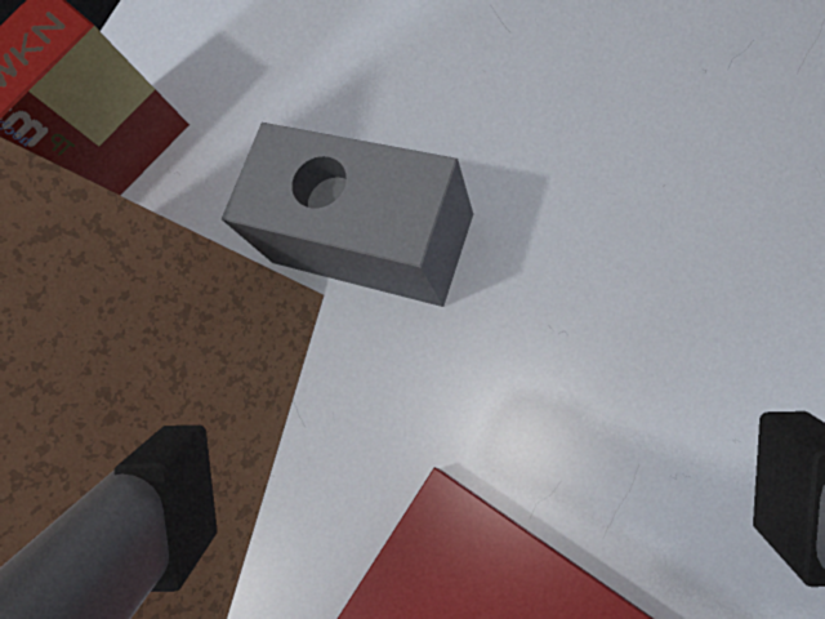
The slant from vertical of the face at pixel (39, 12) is 90°.
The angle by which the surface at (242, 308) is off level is 62°.
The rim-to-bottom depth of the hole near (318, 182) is 1.3 cm.
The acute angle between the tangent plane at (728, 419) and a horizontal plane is 0°.
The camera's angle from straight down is 21°.
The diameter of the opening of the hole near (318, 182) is 1.7 cm.
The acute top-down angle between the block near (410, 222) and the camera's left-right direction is 18°.
